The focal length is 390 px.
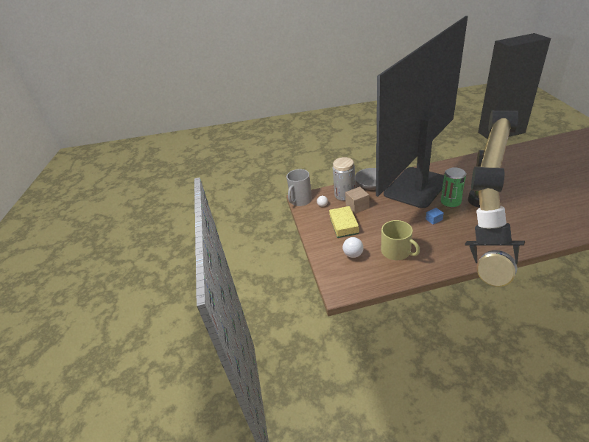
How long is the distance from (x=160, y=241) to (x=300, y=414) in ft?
5.35

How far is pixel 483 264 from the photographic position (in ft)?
3.13

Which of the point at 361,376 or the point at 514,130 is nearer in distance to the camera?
the point at 514,130

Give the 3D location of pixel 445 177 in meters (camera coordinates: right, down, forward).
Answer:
(0.494, -0.141, 1.270)

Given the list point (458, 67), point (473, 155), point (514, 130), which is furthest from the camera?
point (473, 155)

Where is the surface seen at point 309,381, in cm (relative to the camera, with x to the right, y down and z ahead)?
(7.1, 76.1, 183.9)

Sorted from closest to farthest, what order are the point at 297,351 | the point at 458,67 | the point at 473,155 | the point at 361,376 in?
the point at 458,67, the point at 473,155, the point at 361,376, the point at 297,351

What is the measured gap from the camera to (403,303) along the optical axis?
2127mm

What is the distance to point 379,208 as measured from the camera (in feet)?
4.48

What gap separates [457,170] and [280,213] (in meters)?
1.75

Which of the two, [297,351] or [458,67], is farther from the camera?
[297,351]

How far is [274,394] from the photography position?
1812mm

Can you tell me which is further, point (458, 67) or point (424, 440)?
point (424, 440)

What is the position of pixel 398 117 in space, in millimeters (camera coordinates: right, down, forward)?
(298, -295, 1111)

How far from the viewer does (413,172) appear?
4.898 feet

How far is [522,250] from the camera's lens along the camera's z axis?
44.54 inches

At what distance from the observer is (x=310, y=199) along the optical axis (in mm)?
1435

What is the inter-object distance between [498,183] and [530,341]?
1.36 m

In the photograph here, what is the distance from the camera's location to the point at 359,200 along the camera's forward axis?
1.33m

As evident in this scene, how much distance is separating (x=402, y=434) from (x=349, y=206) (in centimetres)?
100.7

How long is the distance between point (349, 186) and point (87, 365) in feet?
5.62

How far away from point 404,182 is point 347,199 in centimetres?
24.8

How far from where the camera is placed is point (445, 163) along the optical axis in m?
1.54
